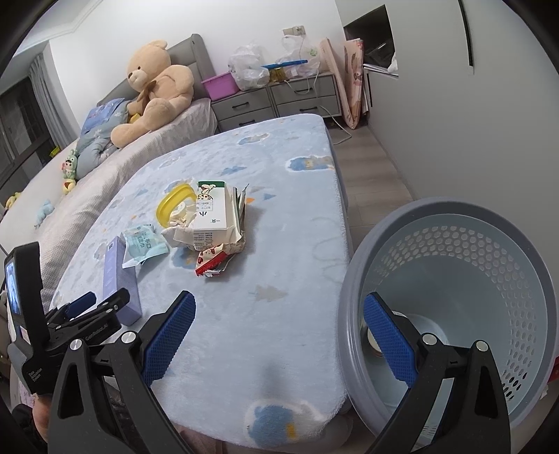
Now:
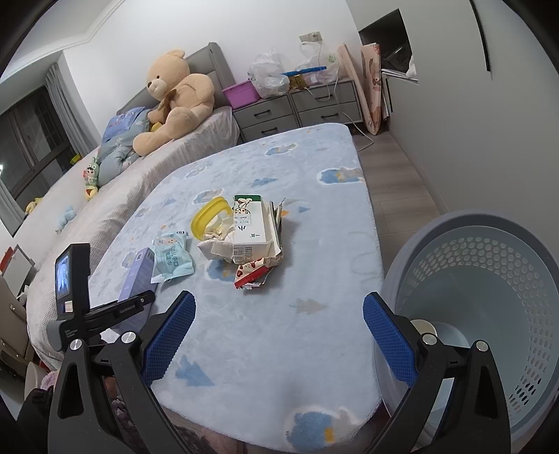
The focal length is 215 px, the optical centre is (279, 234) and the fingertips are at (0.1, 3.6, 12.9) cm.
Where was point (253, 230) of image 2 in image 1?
[214, 216]
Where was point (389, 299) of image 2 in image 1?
[351, 286]
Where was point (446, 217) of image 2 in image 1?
[417, 203]
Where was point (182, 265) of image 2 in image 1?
[155, 246]
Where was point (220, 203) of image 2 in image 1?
[185, 190]
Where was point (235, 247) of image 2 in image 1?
[195, 233]
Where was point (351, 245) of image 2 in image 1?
[314, 231]
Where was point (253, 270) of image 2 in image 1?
[213, 256]
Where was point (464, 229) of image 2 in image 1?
[437, 217]
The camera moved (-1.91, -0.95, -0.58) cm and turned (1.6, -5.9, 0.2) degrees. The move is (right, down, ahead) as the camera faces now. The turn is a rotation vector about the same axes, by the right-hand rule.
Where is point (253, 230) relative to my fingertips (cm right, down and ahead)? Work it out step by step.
Match in image 1: (214, 216)
Lens distortion: too large to triangulate
Depth ~ 24.1 cm
Right of the camera = (x - centre x) * depth / focal length = (253 - 279) * 24.1 / 215 = -2.9 cm
Down from the camera = (y - centre y) * depth / focal length = (230 - 234) * 24.1 / 215 = -0.4 cm
From the fingertips = (right, down, depth) - fingertips = (-2.9, -0.4, 24.1) - (0.1, 3.6, 12.9) = (-3.0, -4.0, 11.2) cm
Between the fingers? no
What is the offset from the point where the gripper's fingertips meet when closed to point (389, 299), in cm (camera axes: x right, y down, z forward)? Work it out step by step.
Match in image 1: (351, 286)
Lens distortion: too large to triangulate
Depth ~ 15.7 cm
Right of the camera ~ 9.1 cm
Down from the camera ~ 5.4 cm
From the fingertips = (right, down, depth) - fingertips = (9.1, 5.4, 15.7) - (0.1, 3.6, 12.9) = (9.0, 1.8, 2.8) cm
Between the fingers? no
